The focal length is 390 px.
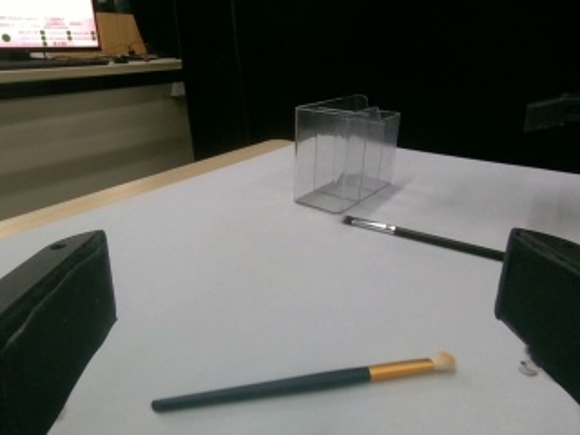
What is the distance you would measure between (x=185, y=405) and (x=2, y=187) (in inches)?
57.60

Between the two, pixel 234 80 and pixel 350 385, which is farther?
pixel 234 80

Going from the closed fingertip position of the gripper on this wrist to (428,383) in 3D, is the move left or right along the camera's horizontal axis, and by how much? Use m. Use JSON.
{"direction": "right", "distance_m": 0.070}

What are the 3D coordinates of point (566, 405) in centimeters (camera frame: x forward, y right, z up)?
(20.3, 13.7, -9.3)

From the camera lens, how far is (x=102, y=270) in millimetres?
81

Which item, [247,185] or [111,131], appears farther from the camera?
[111,131]

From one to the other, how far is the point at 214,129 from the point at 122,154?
49.7 centimetres

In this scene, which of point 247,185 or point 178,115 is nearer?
point 247,185

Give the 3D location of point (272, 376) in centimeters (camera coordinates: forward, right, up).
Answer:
(21.1, -1.0, -8.5)

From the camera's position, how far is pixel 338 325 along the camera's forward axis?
0.250 metres

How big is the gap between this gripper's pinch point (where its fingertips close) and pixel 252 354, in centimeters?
13.4

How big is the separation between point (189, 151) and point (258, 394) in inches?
73.13

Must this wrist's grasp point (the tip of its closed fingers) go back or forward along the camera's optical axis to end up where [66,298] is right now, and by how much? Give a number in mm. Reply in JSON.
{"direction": "back", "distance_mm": 46}

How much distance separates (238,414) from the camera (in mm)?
188

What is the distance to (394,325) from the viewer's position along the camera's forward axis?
0.252 m

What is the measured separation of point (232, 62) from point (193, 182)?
0.970 metres

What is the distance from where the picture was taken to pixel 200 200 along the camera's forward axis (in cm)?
42.6

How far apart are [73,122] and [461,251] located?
150.4 centimetres

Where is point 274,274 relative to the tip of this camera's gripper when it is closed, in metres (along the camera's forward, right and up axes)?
(0.187, -0.014, -0.036)

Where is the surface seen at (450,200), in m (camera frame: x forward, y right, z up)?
(0.442, 0.175, 0.019)

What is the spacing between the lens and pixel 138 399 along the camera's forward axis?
192mm

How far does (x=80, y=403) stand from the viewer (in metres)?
0.188

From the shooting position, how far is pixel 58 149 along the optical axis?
1.411 metres

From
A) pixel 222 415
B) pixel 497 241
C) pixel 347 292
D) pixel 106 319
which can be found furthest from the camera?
pixel 497 241

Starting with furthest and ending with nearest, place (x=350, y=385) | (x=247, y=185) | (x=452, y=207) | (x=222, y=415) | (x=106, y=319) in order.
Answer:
(x=247, y=185)
(x=452, y=207)
(x=350, y=385)
(x=222, y=415)
(x=106, y=319)

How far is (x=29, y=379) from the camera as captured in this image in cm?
5.8

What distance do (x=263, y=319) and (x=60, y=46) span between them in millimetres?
1811
